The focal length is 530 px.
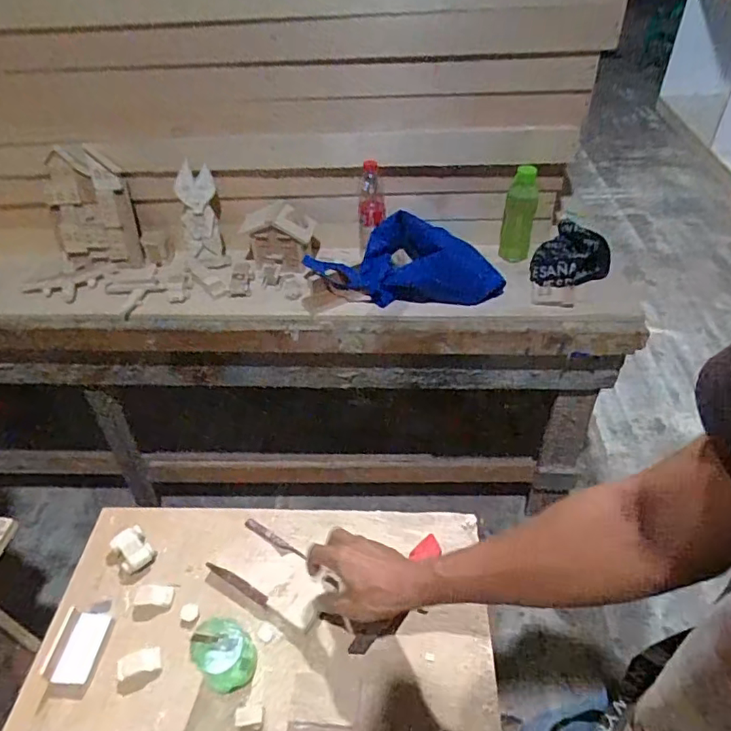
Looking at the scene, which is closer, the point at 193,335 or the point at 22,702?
the point at 22,702

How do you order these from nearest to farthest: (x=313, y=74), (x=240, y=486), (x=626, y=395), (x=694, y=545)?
1. (x=694, y=545)
2. (x=313, y=74)
3. (x=240, y=486)
4. (x=626, y=395)

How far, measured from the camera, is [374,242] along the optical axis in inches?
45.18

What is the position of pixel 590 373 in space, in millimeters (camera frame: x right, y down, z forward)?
(483, 17, 1148)

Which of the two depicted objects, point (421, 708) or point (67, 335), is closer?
point (421, 708)

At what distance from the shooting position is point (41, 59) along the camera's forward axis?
1.073m

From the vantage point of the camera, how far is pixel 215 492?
161.1cm

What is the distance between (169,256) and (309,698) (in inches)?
38.07

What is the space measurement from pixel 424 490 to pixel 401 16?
46.96 inches

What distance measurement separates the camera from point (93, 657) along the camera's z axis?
609 mm

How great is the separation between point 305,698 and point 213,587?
17.8 cm

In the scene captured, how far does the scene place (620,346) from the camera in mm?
1067

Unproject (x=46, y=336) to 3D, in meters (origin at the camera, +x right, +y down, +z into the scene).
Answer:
(-0.684, -0.062, 1.145)

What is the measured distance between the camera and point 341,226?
121.7 centimetres

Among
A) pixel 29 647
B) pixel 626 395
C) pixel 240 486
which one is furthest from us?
pixel 626 395

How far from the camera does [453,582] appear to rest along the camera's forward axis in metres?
0.484

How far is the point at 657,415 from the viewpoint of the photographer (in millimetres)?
1767

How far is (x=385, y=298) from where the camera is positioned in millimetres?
1124

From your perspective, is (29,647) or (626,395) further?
(626,395)

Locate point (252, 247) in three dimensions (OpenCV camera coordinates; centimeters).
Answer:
(-25.2, -26.3, 119.0)

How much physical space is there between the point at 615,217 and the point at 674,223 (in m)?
0.278

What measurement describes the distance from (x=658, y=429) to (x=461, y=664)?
1.401 meters

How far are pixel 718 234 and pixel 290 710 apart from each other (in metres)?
2.701
